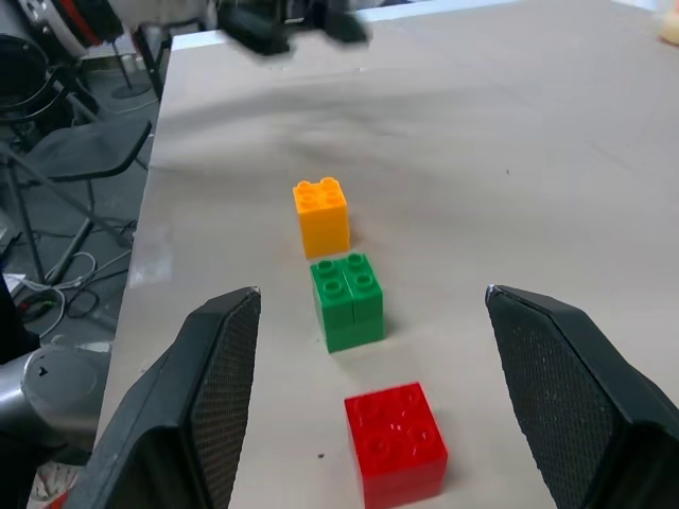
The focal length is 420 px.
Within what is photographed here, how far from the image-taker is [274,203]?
0.317 metres

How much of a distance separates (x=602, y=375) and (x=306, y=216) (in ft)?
0.665

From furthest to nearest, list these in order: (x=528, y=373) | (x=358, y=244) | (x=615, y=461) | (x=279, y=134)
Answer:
(x=279, y=134)
(x=358, y=244)
(x=528, y=373)
(x=615, y=461)

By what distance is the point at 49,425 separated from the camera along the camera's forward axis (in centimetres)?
32.3

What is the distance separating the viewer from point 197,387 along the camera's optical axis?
63mm

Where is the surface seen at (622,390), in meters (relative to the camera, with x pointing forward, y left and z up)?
(0.061, -0.043, -0.020)

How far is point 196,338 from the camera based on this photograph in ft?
0.236

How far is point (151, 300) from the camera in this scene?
25.4cm

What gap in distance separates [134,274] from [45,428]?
0.164m

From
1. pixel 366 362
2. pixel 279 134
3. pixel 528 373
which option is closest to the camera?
pixel 528 373

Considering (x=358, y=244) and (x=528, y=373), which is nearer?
(x=528, y=373)

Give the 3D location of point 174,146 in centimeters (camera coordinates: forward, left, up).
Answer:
(40.6, 15.6, 10.5)

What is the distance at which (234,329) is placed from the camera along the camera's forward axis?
8.0 centimetres

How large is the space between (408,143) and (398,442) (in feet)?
0.924

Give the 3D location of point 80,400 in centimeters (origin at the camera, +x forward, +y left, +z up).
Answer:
(32.8, 20.1, -11.6)

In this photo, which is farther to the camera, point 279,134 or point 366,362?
point 279,134

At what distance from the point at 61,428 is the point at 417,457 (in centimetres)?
31.7

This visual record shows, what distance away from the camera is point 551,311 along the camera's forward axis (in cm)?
7.7

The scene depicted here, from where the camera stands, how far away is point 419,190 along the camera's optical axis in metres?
0.311

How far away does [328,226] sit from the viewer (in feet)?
0.855

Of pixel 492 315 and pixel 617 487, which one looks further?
pixel 492 315

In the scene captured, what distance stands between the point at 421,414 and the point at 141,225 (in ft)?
0.835

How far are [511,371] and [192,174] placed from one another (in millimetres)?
329
